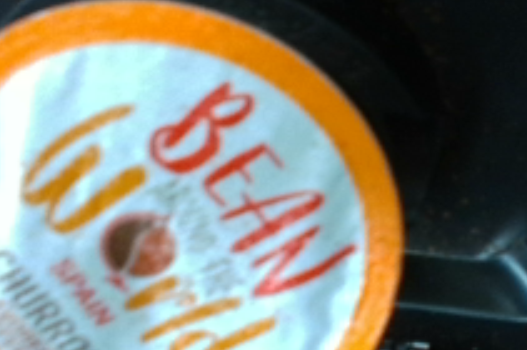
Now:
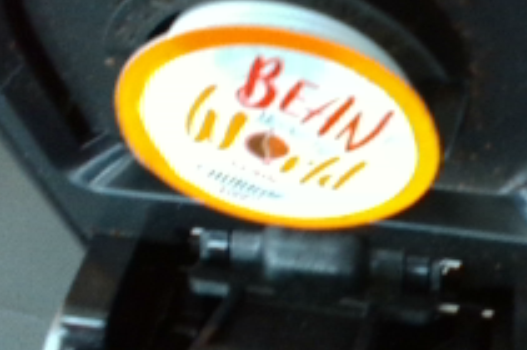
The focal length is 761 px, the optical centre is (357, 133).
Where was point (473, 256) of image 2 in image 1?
[445, 337]
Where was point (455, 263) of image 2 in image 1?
[424, 345]
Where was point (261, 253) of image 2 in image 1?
hidden
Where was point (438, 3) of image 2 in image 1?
[408, 22]
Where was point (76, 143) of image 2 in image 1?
out of view
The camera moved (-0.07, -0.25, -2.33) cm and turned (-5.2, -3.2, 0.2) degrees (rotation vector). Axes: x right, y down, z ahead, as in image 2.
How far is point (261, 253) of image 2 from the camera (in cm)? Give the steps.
Same point in image 1: hidden, so can't triangulate
Depth by eye ≈ 16.0 cm
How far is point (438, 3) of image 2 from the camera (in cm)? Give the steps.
Same point in image 1: (408, 22)
Lens distortion: small
With the camera's turn undone = (408, 22) rotated by (5.2, 3.2, -0.2) degrees = (452, -51)
Shift in y = -51 - 3 = -54 px
Pixels from centre = -51 - 133 = -184 px
Depth = (focal length · move down - pixels from centre · move ahead) / shift = (761 · (-0.25) - (-184) · (-2.33)) / (-54) = (-190.25 - 428.72) / (-54) = -618.97 / (-54) = 11.5 cm
